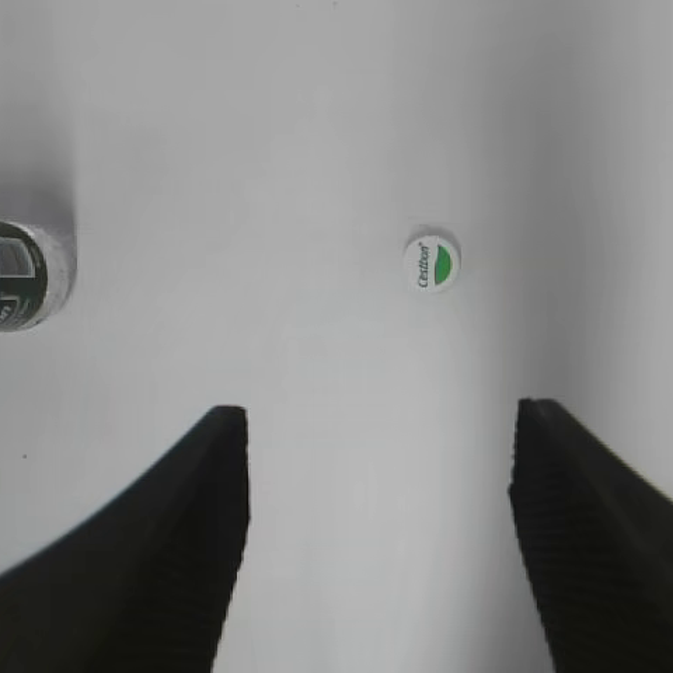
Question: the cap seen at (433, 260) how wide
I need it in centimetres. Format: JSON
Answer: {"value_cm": 3.0}

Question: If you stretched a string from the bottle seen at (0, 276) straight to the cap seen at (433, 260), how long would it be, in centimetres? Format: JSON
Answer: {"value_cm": 21.1}

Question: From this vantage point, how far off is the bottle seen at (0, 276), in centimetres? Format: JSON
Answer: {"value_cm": 32.9}

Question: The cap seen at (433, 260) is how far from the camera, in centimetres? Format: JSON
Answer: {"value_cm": 36.5}

